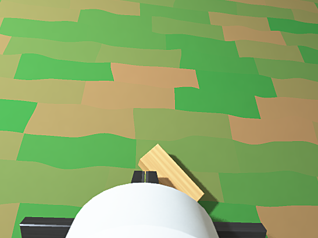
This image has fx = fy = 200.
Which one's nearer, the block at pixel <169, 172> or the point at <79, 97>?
The block at pixel <169, 172>
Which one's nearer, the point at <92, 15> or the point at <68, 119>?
The point at <68, 119>
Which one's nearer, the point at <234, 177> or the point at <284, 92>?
The point at <234, 177>
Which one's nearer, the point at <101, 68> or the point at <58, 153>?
The point at <58, 153>
